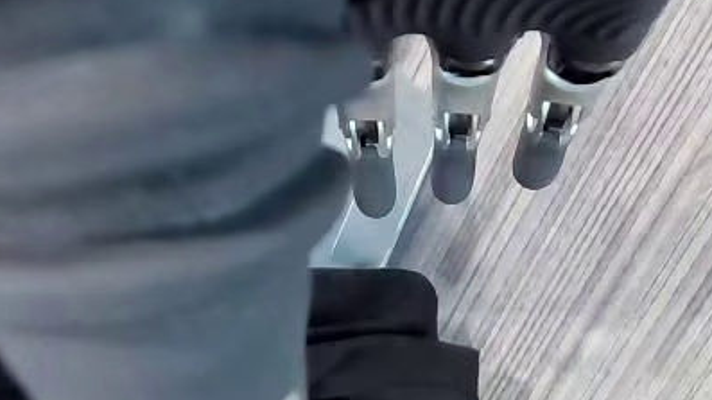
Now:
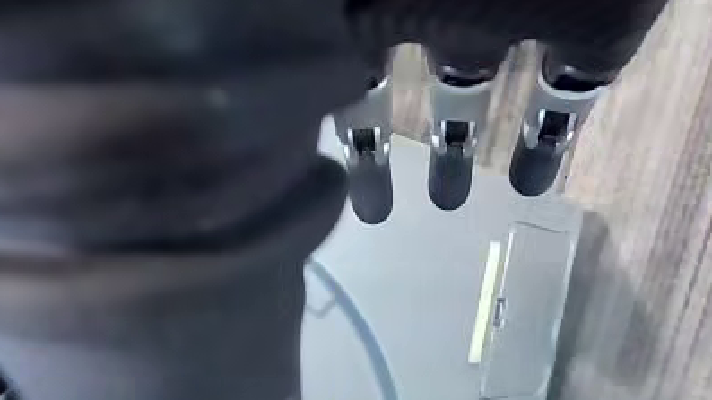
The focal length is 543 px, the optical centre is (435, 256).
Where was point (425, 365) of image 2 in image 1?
hidden
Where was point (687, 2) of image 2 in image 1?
out of view
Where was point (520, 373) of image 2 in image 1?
[359, 249]
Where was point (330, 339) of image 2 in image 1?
hidden
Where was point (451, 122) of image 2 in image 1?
on the gripper
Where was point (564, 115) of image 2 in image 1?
on the gripper
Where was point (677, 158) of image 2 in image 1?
[524, 98]
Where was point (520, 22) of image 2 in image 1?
on the gripper
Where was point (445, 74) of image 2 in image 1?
on the gripper
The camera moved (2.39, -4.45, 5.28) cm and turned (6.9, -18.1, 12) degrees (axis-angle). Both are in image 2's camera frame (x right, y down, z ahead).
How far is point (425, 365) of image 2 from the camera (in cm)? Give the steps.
In image 1: hidden, so can't triangulate
Depth ~ 36.5 cm
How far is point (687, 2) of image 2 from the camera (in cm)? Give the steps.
In image 1: out of view, so can't triangulate
Depth ~ 45.6 cm
